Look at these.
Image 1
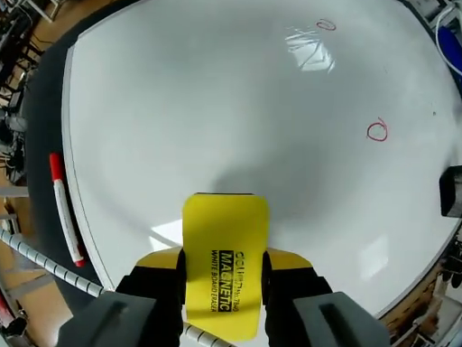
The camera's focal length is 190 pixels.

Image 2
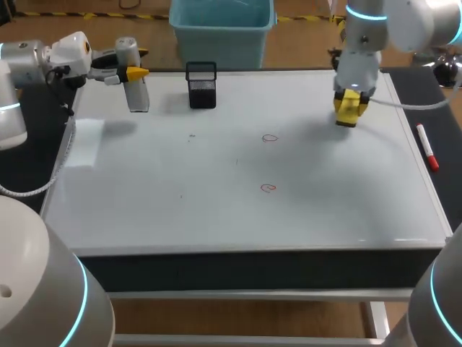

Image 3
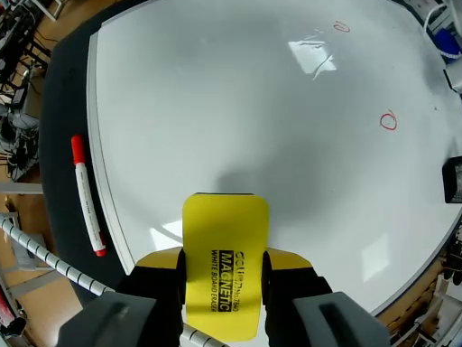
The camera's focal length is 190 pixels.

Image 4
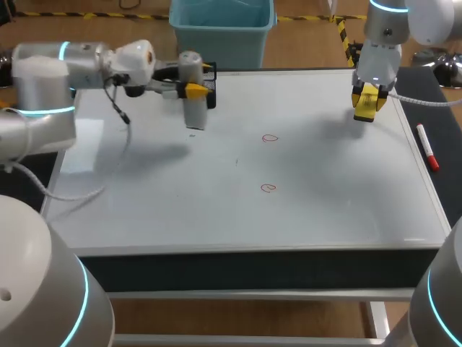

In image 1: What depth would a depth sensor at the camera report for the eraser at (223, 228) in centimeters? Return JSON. {"result_cm": 9.7}
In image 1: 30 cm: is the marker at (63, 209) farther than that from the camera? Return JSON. {"result": false}
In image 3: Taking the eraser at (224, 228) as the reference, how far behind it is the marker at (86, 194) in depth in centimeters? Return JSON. {"result_cm": 7.5}
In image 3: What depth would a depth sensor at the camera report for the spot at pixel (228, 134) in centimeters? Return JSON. {"result_cm": 17.9}
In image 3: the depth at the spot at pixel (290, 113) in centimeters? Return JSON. {"result_cm": 18.0}
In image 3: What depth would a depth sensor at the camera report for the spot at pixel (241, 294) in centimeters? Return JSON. {"result_cm": 9.2}
